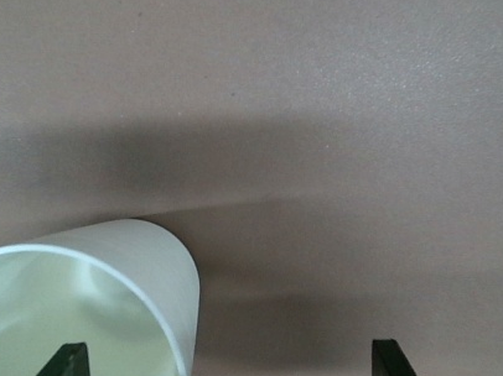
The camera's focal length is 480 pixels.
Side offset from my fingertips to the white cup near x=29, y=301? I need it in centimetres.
left by 7.6
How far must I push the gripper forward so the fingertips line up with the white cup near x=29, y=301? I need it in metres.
0.017
